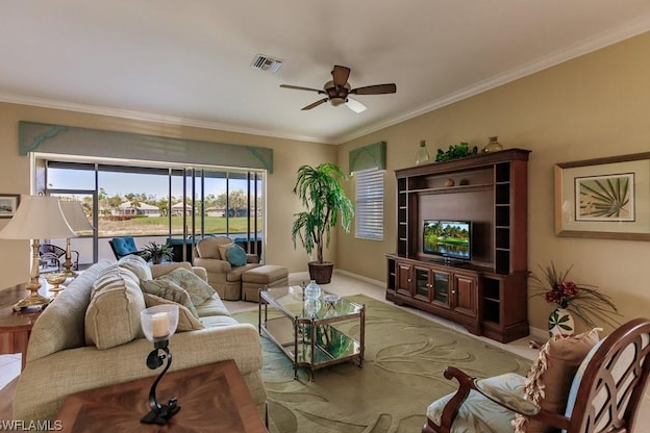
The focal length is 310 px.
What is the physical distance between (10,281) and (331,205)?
16.2ft

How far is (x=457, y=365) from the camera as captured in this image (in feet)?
9.10

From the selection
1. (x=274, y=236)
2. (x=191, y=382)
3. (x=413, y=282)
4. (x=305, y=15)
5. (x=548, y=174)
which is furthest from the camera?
(x=274, y=236)

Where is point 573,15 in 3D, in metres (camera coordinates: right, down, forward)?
(2.09, -1.70, 2.65)

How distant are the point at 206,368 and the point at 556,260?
3.52 metres

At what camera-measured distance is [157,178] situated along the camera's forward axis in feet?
19.4

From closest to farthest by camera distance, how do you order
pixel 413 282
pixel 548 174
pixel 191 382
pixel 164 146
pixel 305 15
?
pixel 191 382
pixel 305 15
pixel 548 174
pixel 413 282
pixel 164 146

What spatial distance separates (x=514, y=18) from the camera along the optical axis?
268cm

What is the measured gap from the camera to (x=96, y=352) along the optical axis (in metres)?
1.45

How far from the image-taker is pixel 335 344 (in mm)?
2972

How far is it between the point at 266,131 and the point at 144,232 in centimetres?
309

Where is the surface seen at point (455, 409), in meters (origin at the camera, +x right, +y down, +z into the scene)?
(0.57, 0.85, 1.38)

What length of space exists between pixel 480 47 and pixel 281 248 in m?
4.74

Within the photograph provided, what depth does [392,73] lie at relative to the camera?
370cm

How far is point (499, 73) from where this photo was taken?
12.2 feet

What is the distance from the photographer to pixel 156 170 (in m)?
5.88

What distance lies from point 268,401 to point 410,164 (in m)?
4.02

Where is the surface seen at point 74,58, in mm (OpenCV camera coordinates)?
(-2706, -1706, 3375)

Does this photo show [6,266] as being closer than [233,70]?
No

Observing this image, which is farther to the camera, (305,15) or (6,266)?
(6,266)

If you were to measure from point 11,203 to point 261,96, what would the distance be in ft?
12.7

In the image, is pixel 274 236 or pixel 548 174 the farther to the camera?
pixel 274 236

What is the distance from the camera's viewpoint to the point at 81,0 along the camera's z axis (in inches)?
96.4
